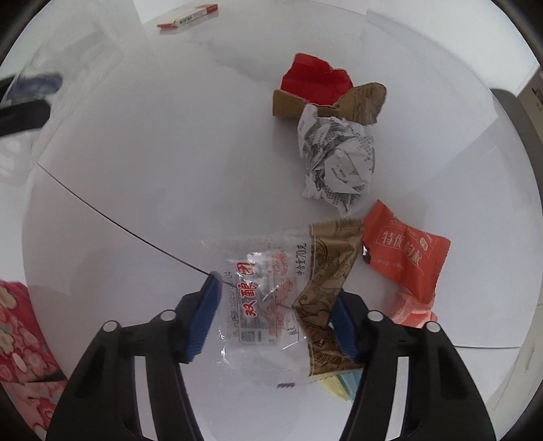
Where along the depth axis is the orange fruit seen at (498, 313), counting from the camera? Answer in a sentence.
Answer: I'd need a view that shows the orange fruit, and this one doesn't.
Q: distance between the point at (407, 102) and the point at (187, 300)? Tell me briefly.
Answer: Looks like 12.0 inches.
Point to a torn red carton.
Answer: (315, 84)
